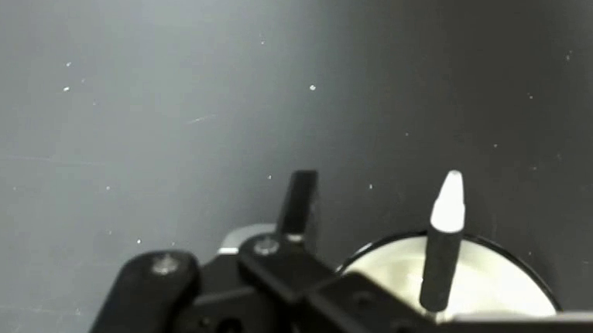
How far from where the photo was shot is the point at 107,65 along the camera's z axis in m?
0.297

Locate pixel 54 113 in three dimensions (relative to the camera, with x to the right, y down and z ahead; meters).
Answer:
(-0.116, -0.026, 0.291)

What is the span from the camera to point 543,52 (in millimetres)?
300

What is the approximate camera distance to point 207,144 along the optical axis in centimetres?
28.8

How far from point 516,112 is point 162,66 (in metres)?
0.187

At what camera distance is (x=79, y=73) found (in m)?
0.296

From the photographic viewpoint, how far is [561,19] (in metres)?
0.305

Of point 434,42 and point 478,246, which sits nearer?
point 478,246

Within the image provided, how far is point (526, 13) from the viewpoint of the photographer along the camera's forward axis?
30.6 cm

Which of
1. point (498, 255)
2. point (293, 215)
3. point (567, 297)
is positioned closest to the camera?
point (293, 215)

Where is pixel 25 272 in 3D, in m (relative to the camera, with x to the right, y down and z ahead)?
(-0.119, 0.046, 0.275)

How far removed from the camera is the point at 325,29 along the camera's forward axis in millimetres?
302

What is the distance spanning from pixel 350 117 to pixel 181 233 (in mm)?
100

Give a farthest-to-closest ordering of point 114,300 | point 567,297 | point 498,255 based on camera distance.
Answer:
point 567,297 → point 498,255 → point 114,300

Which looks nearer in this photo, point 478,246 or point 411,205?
point 478,246

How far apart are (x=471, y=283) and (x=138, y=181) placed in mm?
167

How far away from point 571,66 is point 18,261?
0.293 meters

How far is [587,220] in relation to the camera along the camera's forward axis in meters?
0.280

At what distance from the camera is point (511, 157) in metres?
0.287

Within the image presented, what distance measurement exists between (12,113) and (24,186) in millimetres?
37

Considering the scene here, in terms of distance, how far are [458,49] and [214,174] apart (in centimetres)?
14.6

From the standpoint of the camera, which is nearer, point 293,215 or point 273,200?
point 293,215

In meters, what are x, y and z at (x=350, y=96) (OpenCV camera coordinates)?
(0.028, -0.037, 0.294)
